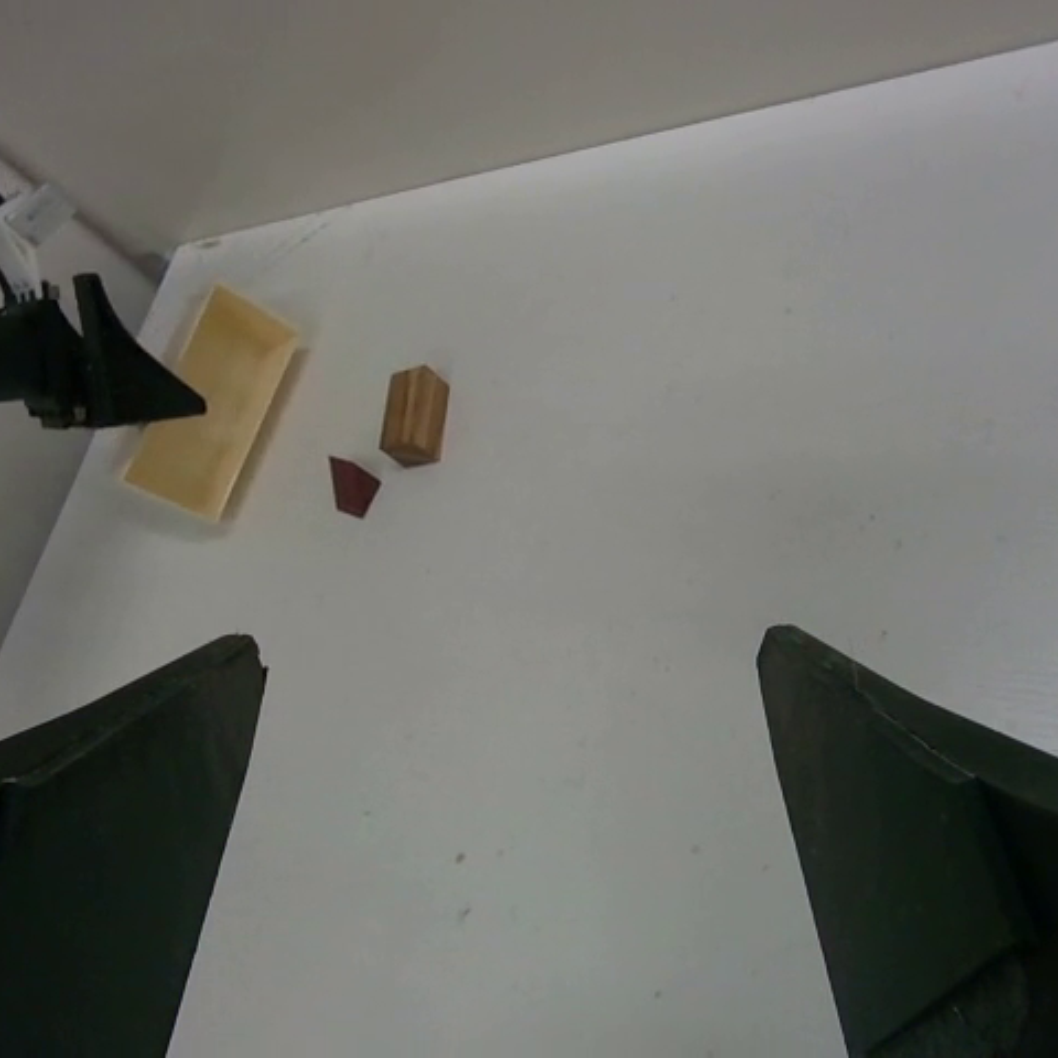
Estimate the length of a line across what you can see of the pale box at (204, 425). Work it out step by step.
True size ≈ 16.5 cm
Edge pixels: (167, 502), (261, 308)
Size in pixels = √((261 - 167)² + (502 - 308)²) = 216 px
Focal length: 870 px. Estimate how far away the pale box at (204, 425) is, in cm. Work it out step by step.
Distance from the camera = focal length · true size / size in pixels = 870 · 16.5 / 216 = 66.5 cm
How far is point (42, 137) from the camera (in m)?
0.772
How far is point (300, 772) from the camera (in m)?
0.529
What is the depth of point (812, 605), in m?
0.412
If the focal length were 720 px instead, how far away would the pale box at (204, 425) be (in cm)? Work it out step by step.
Distance from the camera = focal length · true size / size in pixels = 720 · 16.5 / 216 = 55.0 cm
